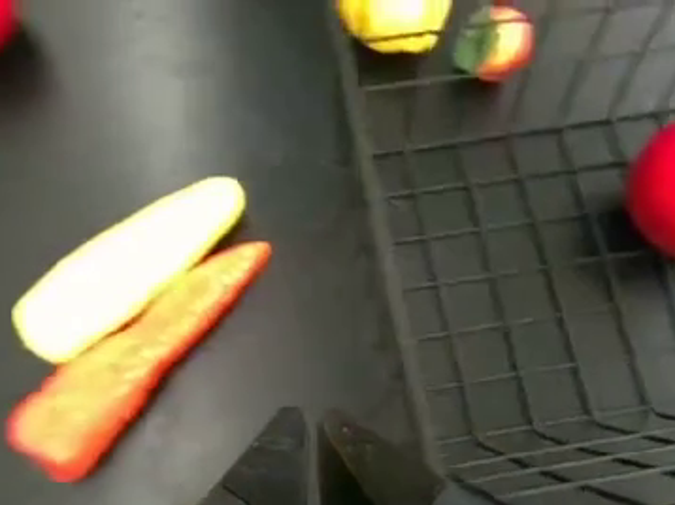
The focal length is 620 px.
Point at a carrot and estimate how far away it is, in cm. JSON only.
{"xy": [68, 423], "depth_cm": 25.4}
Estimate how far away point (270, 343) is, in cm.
29.9
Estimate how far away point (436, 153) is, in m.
0.32
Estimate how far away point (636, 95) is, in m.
0.33
